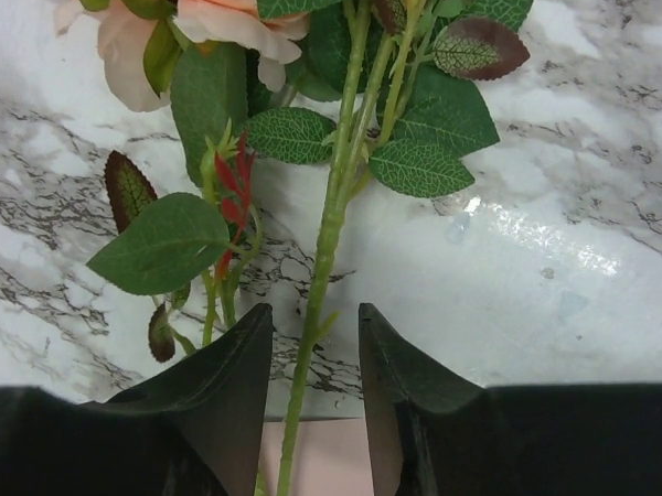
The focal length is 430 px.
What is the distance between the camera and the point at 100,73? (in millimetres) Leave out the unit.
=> 164
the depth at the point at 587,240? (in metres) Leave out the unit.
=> 0.155
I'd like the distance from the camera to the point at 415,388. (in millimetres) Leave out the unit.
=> 75
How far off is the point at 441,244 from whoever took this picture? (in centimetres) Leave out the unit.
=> 16.1
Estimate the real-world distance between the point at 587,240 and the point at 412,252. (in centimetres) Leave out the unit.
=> 6.3
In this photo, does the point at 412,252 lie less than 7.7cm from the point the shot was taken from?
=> No.
